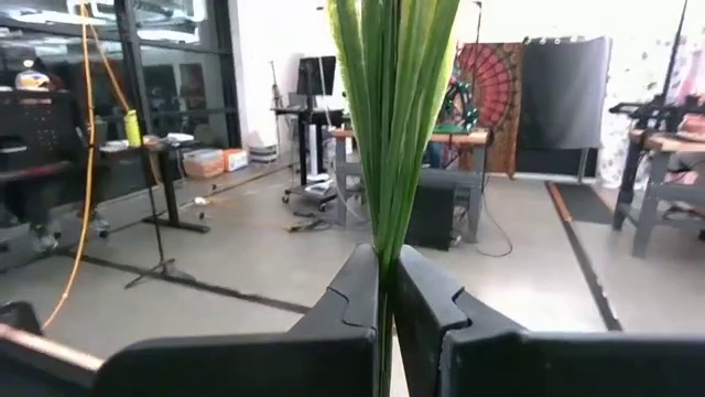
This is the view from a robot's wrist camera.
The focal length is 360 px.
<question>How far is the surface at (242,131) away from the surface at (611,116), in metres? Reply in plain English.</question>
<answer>About 4.93 meters.</answer>
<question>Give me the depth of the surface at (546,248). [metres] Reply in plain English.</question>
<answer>Close to 2.72 meters.</answer>
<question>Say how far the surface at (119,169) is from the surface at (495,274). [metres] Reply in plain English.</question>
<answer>I get 3.77 meters.</answer>
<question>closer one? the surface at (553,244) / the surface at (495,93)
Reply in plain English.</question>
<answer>I'd say the surface at (553,244).</answer>
